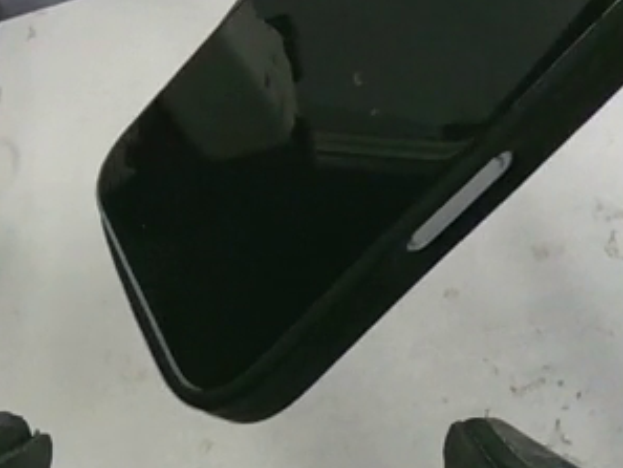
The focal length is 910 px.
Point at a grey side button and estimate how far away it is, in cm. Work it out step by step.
Position in the image: (498, 166)
Edges: (409, 250), (511, 153)
Span in the image = √((511 - 409)² + (250 - 153)²) = 141 px
Real span ≈ 1.9 cm
Distance = focal length · real span / span in the image = 910 · 1.9 / 141 = 12.3 cm
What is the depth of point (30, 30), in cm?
65.8
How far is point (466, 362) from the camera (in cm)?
39.6
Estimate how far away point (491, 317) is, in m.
0.406
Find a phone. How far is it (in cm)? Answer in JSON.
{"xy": [424, 47], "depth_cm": 13.7}
